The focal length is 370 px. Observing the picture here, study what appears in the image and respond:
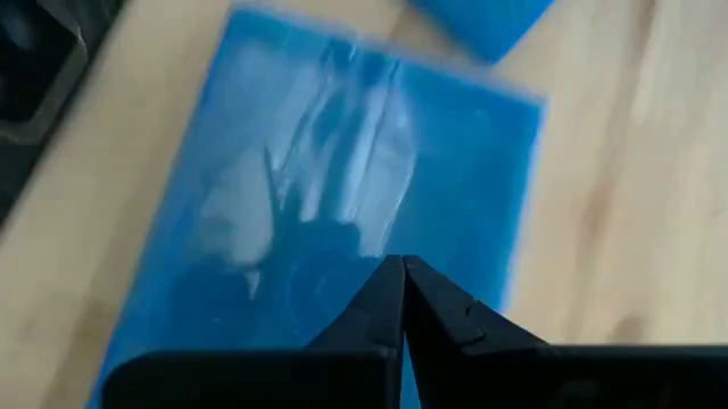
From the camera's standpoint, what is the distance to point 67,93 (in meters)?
0.137

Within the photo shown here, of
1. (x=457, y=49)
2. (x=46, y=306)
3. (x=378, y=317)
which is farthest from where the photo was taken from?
(x=457, y=49)

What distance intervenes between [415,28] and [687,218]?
15.3cm

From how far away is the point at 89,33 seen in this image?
140 millimetres

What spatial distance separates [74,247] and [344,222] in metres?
0.100

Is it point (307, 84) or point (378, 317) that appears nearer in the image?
point (378, 317)

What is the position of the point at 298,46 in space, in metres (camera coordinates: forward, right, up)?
(0.151, -0.029, 0.066)

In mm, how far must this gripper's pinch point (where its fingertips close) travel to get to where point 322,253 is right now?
42

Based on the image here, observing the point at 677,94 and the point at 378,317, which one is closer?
the point at 378,317

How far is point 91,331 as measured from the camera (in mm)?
132

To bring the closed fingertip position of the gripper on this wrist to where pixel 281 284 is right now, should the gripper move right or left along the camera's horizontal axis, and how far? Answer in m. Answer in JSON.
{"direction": "left", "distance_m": 0.043}

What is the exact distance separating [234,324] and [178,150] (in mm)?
70

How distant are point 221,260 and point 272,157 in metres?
0.043

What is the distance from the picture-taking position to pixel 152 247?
0.435ft

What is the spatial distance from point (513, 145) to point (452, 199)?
38mm

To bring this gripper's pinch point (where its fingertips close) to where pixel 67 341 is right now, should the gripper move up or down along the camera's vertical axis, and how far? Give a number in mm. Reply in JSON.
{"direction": "down", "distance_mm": 30}

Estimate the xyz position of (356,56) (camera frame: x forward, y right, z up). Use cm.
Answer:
(15.5, -0.5, 6.3)

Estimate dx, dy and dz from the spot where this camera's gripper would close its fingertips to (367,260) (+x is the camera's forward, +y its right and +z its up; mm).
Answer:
(34, -11, -2)

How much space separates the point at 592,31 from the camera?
17.5 cm

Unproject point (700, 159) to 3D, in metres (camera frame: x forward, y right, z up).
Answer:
(0.175, 0.158, 0.023)

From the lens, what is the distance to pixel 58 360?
130mm

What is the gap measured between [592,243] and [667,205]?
0.145 ft

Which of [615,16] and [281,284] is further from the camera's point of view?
[615,16]

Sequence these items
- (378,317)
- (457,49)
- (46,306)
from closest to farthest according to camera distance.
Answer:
(378,317)
(46,306)
(457,49)

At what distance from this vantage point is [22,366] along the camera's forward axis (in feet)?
0.420

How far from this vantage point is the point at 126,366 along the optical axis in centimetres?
3.6

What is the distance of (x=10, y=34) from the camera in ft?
0.425
